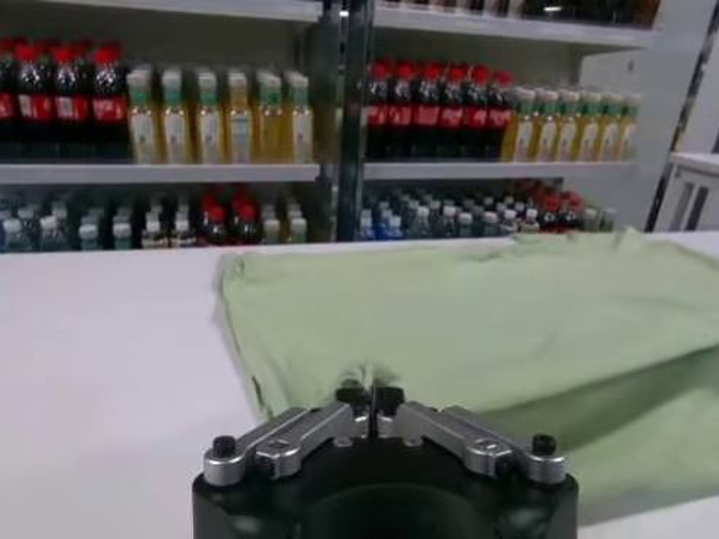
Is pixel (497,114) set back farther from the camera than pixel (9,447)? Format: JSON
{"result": true}
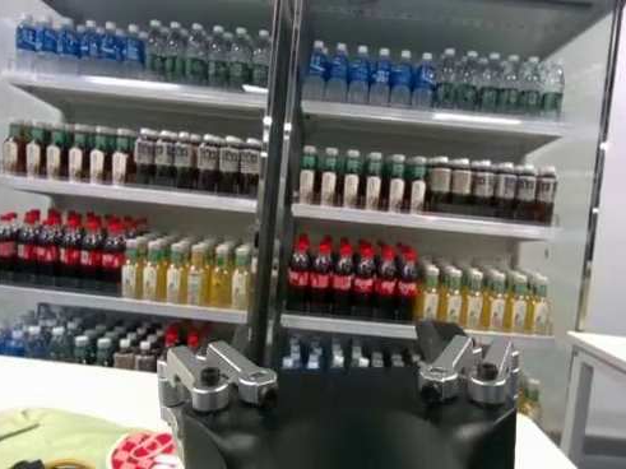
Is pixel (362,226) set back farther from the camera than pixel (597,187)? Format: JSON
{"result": true}
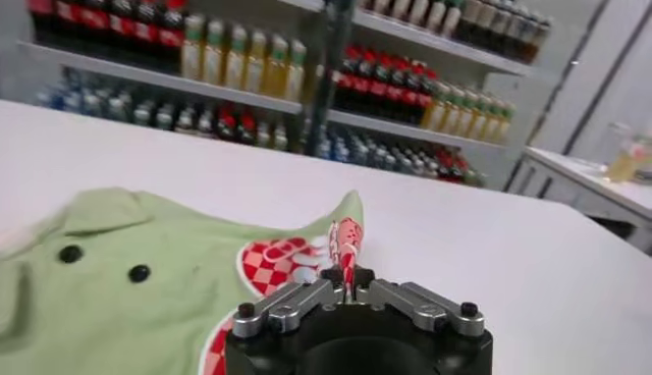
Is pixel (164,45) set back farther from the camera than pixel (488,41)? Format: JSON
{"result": false}
